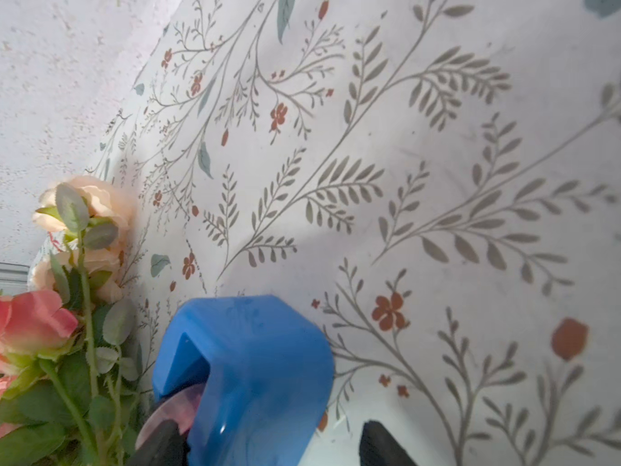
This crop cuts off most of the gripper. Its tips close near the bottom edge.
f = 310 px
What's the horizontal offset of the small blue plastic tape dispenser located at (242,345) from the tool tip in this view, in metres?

left by 0.010 m

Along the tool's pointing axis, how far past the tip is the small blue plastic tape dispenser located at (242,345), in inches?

0.8 in

